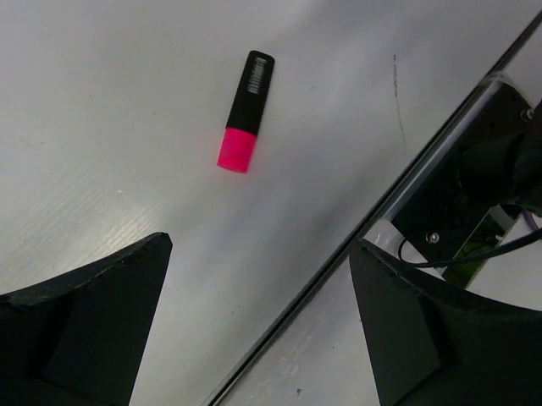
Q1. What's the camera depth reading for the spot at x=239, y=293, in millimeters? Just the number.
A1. 286

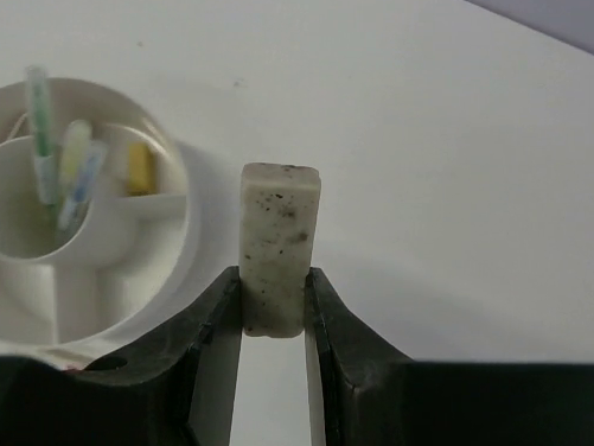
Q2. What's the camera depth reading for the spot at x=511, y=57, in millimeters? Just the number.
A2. 387

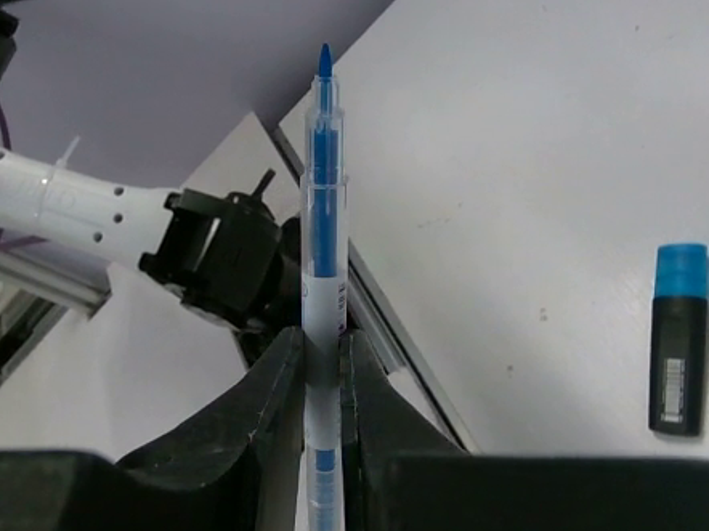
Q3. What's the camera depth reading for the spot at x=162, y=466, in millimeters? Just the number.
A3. 71

